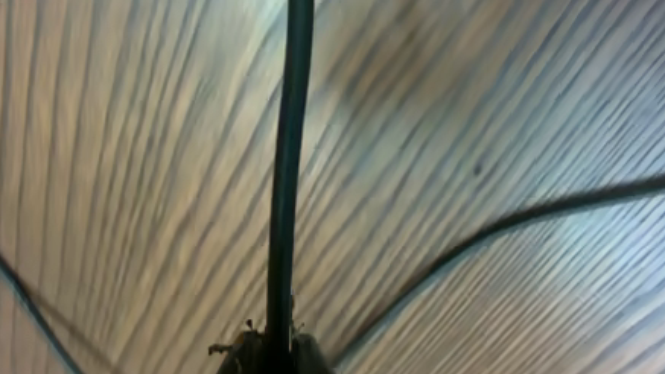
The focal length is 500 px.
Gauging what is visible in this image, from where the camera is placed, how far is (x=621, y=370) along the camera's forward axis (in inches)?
7.59

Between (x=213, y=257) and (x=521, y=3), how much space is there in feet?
0.450

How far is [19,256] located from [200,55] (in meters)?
0.135

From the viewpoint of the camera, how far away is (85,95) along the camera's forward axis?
0.165m

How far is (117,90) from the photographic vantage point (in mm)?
163

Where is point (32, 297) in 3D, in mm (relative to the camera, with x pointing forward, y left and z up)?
(222, 142, -52)

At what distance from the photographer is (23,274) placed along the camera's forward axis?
0.704 ft

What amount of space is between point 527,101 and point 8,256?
219 millimetres

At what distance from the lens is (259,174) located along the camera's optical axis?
0.564ft

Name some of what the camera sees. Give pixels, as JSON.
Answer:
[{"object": "cable", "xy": [289, 134]}]

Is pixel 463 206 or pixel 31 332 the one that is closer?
pixel 463 206

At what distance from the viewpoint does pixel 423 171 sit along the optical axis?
0.535 feet

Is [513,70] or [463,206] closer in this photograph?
[513,70]

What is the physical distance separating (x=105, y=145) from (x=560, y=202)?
15.7 centimetres

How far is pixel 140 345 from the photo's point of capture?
0.742ft

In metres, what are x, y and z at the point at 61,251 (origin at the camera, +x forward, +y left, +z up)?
(0.204, 0.117, -0.028)

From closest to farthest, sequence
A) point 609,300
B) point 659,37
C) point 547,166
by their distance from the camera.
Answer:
point 659,37 → point 547,166 → point 609,300

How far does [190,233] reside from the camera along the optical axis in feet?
0.620
